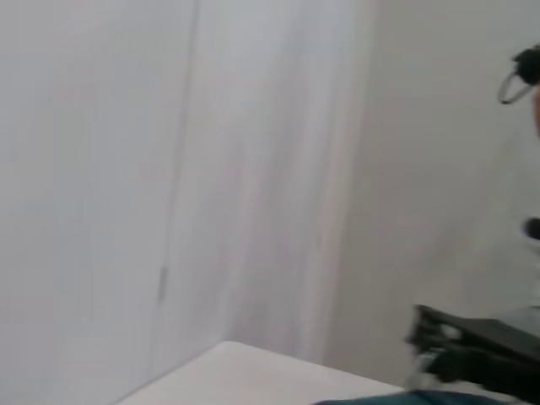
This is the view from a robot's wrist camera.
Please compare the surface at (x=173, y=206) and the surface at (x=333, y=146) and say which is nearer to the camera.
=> surface at (x=173, y=206)
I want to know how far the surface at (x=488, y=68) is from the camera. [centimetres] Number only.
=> 149
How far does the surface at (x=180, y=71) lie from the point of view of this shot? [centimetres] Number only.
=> 58
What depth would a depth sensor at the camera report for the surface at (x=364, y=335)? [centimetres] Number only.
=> 160
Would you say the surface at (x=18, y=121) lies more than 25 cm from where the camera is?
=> yes
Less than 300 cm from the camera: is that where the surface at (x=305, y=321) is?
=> yes
